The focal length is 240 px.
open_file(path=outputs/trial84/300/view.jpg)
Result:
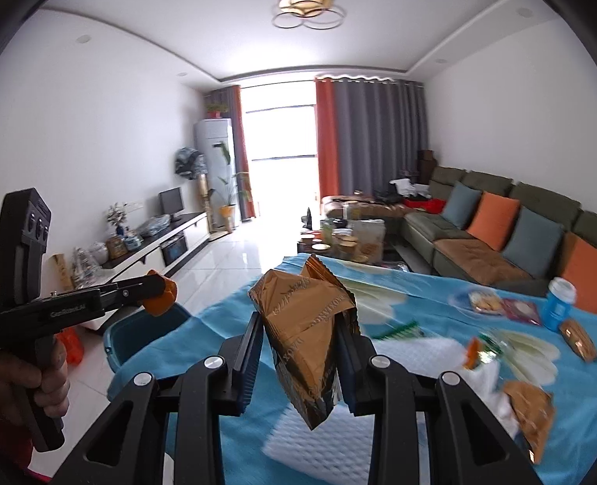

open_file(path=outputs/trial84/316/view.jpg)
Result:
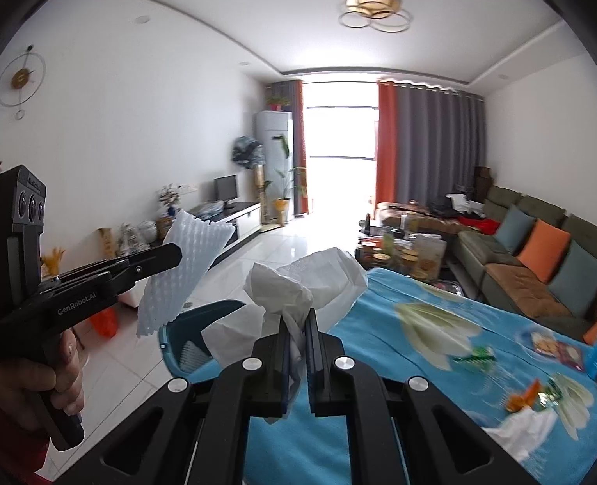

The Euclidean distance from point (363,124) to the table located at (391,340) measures 397.2 cm.
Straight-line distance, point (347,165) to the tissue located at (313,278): 405.0 cm.
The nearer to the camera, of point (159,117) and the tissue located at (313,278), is the tissue located at (313,278).
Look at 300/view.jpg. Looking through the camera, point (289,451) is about 13.6 cm away.
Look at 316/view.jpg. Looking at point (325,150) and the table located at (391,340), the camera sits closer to the table located at (391,340).
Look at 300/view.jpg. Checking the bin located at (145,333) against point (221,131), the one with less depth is the bin located at (145,333).
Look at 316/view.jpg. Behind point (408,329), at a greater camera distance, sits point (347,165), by 354.2 cm.
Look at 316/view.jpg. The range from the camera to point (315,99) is 357.7 cm.
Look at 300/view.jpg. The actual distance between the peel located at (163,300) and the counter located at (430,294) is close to 39.0 cm.
